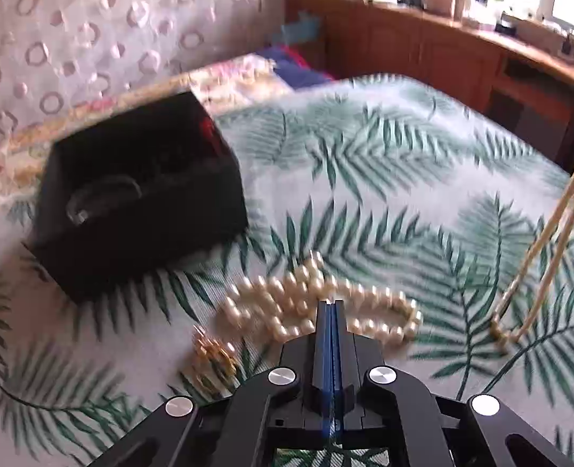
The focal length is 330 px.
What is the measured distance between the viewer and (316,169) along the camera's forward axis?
25.3cm

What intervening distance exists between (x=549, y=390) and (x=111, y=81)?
2157 millimetres

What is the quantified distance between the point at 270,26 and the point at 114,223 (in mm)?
2172

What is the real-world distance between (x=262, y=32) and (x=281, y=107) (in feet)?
6.347

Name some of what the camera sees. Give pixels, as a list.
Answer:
- heaped pearl necklace (299, 300)

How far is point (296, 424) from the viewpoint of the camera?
0.069m

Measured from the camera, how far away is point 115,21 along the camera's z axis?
1.385m

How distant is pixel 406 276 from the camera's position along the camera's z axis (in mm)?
181

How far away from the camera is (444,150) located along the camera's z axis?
10.62 inches

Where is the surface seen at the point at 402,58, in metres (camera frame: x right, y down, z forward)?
(0.513, -0.815, 1.301)

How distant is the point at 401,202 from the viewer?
22.4cm

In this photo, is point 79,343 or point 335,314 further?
point 79,343

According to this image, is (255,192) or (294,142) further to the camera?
(294,142)

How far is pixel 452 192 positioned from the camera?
23.0cm

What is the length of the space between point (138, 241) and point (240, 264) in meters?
0.062

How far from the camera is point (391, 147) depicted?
0.274 m

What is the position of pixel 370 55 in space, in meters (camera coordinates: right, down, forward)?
(0.399, -0.907, 1.457)

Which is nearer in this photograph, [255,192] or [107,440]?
[107,440]
